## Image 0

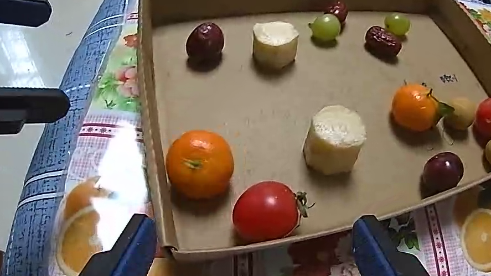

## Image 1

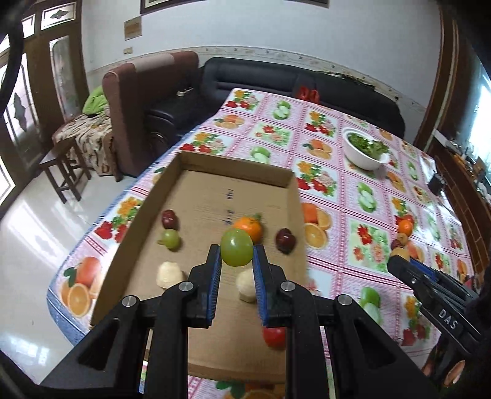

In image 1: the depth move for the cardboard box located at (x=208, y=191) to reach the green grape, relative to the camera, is closer
